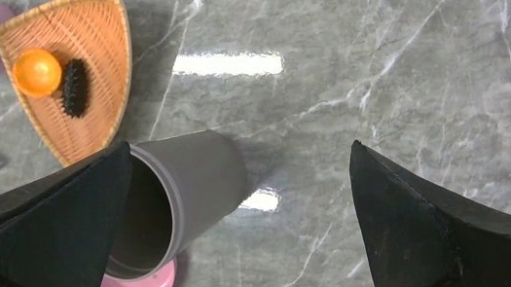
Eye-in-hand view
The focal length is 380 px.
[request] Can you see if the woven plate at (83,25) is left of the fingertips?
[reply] Yes
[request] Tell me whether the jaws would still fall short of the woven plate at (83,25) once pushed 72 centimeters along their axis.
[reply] No
